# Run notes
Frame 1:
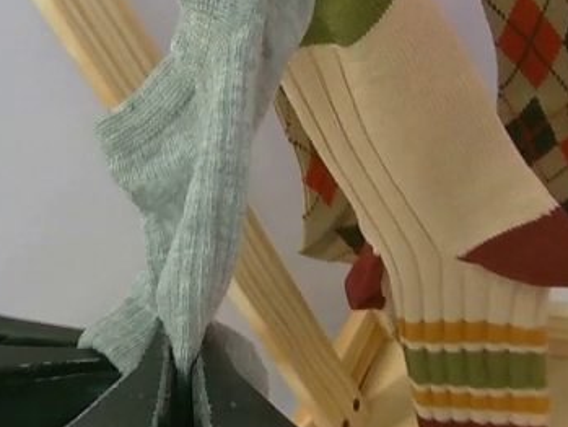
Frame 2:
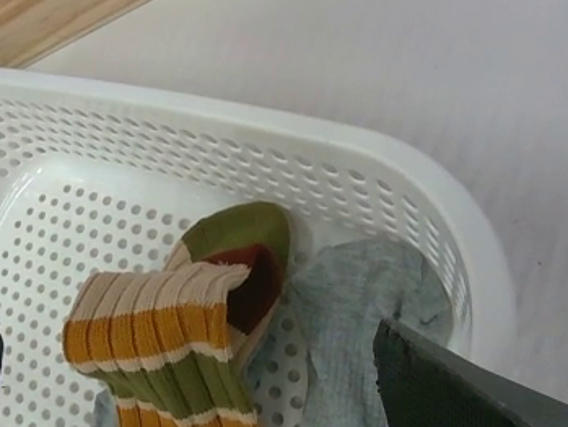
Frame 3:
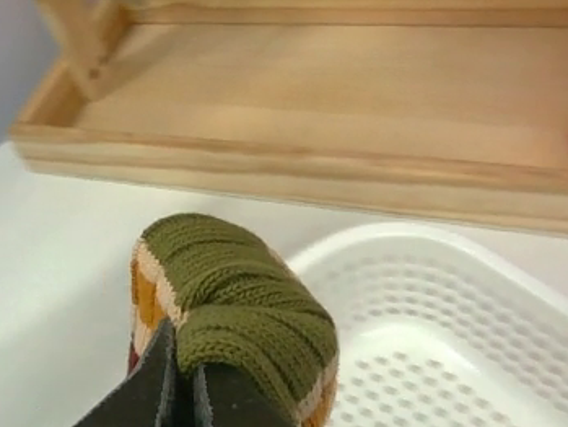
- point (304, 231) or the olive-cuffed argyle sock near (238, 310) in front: The olive-cuffed argyle sock near (238, 310)
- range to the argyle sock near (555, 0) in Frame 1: 30.3 cm
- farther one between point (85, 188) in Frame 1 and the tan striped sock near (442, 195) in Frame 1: Point (85, 188) in Frame 1
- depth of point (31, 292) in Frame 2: 37.3 cm
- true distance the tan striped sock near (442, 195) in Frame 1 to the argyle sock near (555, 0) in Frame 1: 10.4 cm
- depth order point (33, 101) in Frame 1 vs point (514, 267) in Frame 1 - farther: Point (33, 101) in Frame 1
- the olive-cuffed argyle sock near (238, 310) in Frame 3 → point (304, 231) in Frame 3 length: 37.8 cm
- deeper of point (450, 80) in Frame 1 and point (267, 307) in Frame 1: Point (267, 307) in Frame 1
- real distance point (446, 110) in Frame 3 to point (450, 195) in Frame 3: 11.7 cm
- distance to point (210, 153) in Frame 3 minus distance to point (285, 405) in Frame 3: 38.8 cm
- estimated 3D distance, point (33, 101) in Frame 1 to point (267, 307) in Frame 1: 22.1 cm
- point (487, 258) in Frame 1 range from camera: 29.0 cm
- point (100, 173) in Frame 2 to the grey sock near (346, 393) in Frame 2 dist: 20.3 cm
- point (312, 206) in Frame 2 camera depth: 29.8 cm
